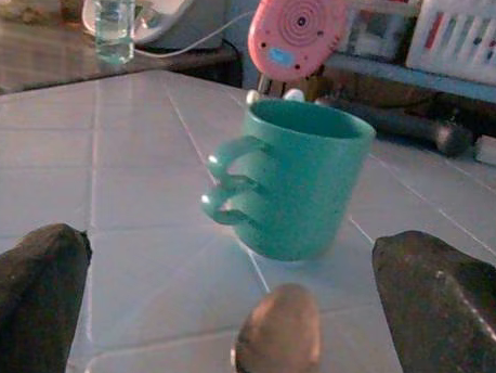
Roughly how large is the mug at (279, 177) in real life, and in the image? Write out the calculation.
Real size ≈ 10.5 cm
Opposite edges: (252, 248), (309, 102)
Apparent size = sqrt((309 - 252)^2 + (248 - 102)^2) = 157 px
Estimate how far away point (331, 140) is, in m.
0.23
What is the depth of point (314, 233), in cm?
26.9
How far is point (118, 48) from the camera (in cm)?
76.7
